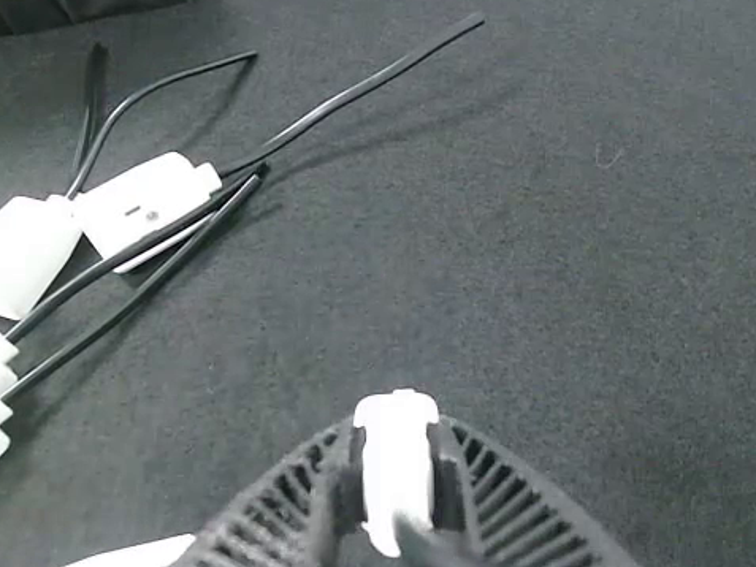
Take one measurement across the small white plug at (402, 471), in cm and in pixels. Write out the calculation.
True span ≈ 1.2 cm
Edges: (362, 476), (433, 469)
Apparent span = √((433 − 362)² + (476 − 469)²) = 71 px
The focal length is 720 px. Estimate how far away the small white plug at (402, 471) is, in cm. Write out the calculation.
Depth = focal length × true span / apparent span = 720 × 1.2 / 71 = 12.2 cm
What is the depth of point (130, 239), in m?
0.281
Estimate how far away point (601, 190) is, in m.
0.270
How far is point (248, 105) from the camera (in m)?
0.338
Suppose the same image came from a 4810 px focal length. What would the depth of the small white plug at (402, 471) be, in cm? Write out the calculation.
Depth = focal length × true span / apparent span = 4810 × 1.2 / 71 = 81.3 cm
